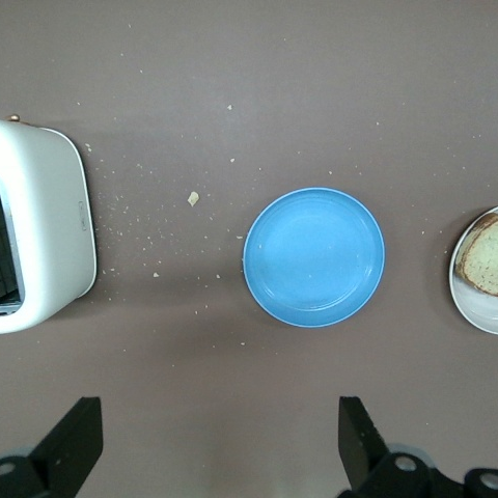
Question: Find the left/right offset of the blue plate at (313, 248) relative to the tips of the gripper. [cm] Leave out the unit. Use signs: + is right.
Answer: 10.5

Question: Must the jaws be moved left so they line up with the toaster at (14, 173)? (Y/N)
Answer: Y

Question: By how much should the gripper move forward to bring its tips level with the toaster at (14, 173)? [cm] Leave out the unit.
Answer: 24.1

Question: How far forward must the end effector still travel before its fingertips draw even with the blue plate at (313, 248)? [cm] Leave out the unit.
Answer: 41.9

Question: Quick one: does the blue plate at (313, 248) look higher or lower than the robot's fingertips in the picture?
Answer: higher

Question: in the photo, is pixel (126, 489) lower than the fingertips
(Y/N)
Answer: Y

